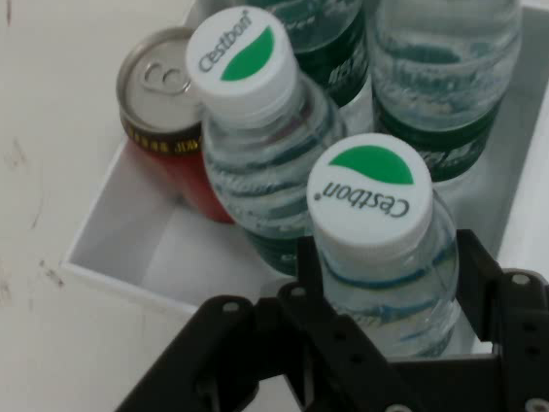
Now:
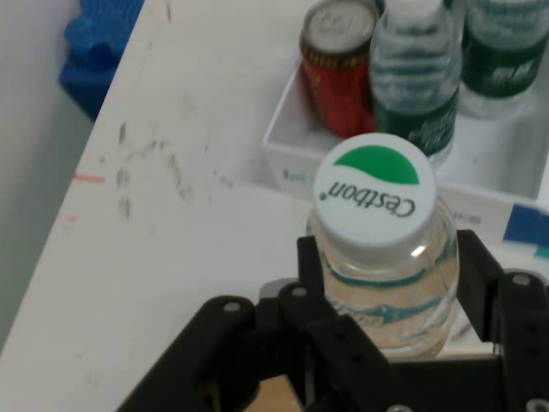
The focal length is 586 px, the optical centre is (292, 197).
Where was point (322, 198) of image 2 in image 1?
moved
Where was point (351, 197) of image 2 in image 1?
moved
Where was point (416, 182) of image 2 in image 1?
moved
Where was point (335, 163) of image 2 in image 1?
moved
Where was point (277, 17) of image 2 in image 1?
[148, 27]
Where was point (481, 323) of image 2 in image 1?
on the gripper
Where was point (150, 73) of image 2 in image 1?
out of view
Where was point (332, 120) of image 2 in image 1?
[194, 203]
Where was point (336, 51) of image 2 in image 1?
[163, 131]
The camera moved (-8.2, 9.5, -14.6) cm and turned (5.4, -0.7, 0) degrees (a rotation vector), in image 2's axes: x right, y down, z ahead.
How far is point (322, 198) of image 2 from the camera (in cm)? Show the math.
Match in image 1: it moved, so can't triangulate
Depth by eye ≈ 16.3 cm
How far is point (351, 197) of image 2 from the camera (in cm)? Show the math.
Match in image 1: it moved, so can't triangulate
Depth by eye ≈ 16.1 cm
